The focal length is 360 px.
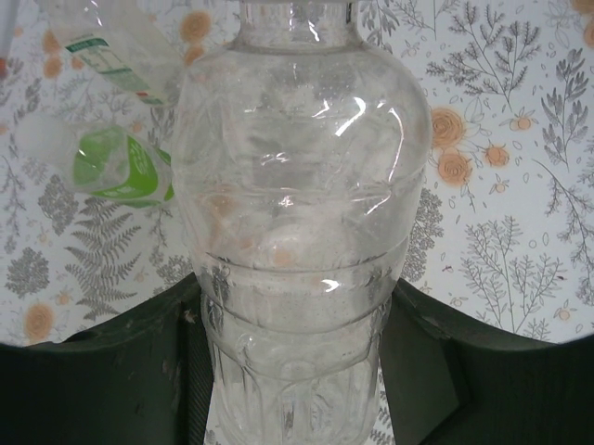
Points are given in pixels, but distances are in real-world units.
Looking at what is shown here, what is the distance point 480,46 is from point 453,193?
0.485 ft

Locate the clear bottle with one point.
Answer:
[297,205]

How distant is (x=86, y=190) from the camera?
302mm

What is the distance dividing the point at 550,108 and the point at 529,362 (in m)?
0.37

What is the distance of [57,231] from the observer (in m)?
0.43

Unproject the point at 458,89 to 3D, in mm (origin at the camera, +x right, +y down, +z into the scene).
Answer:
(158, -129, 347)

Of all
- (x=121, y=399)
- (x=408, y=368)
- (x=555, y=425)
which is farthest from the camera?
(x=408, y=368)

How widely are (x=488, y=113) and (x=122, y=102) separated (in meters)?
0.40

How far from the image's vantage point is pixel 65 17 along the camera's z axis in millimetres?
286

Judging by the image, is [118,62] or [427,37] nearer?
[118,62]

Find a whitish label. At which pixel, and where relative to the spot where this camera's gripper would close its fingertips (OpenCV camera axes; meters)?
(101, 59), offset (-0.175, -0.167, 0.178)

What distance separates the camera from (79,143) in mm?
273

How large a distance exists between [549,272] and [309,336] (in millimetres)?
313

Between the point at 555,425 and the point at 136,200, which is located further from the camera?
the point at 136,200

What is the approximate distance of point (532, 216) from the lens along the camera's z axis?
31.7 cm

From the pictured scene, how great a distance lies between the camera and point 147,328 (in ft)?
0.27

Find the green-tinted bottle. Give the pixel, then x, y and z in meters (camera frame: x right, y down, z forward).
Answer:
(122,167), at (-0.142, -0.046, 0.300)

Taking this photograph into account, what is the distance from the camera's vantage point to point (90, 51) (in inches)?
12.50

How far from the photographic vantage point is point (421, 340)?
8.3 centimetres

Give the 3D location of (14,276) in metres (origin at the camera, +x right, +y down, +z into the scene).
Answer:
(-0.335, 0.064, 0.432)
